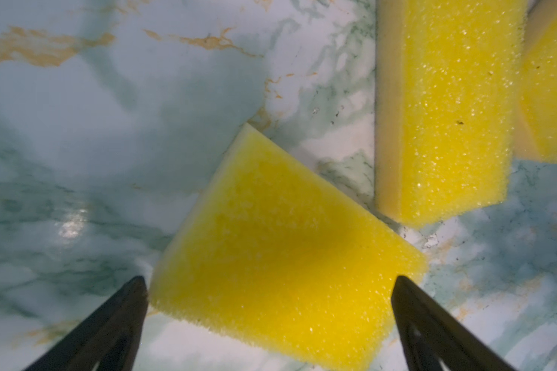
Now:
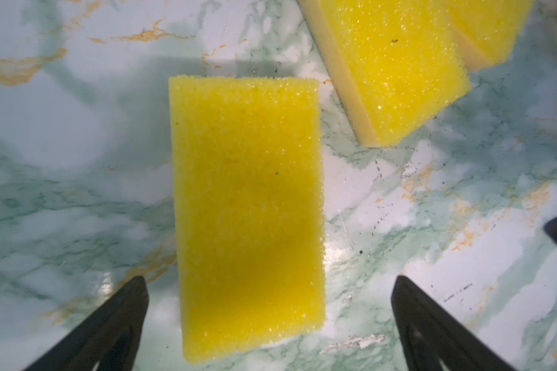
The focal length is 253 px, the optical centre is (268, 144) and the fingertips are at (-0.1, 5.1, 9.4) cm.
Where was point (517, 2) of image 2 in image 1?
out of view
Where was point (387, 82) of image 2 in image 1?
[436, 162]
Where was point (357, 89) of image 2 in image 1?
[402, 154]
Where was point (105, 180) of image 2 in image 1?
[126, 199]
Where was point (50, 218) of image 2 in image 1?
[55, 230]
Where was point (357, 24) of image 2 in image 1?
[432, 89]
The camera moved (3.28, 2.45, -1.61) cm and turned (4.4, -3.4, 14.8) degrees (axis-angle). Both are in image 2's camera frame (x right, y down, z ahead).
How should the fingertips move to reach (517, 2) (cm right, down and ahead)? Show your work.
Same point in image 1: out of view, so can't triangulate
Estimated depth ≈ 16.0 cm
Right of the camera ≈ 15.9 cm
Down from the camera ≈ -8.5 cm
Offset = (right, down, depth) - fingertips = (15.9, -8.5, 16.0) - (-0.1, 5.1, 9.4) = (16.0, -13.6, 6.6) cm
Between the fingers? no
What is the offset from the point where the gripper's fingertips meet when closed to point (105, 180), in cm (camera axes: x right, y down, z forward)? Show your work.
Same point in image 1: (126, 199)
Lens distortion: small
With the camera's turn undone = (126, 199) rotated by (-4.4, 3.4, -14.8) degrees = (163, 250)
Disparity in y = 250 - 180 = 70 px
Pixels from centre = 250 - 144 = 106 px
Depth = (focal length * move down - pixels from centre * move ahead) / disparity = (253 * 2.45 - 106 * (-1.61)) / 70 = (619.85 - (-170.66)) / 70 = 790.51 / 70 = 11.3 cm
Right of the camera ≈ -7.4 cm
Down from the camera ≈ 1.5 cm
Offset = (right, down, depth) - fingertips = (-7.4, 1.5, 11.3) - (-0.1, 5.1, 9.4) = (-7.3, -3.6, 1.9) cm
Between the fingers? no
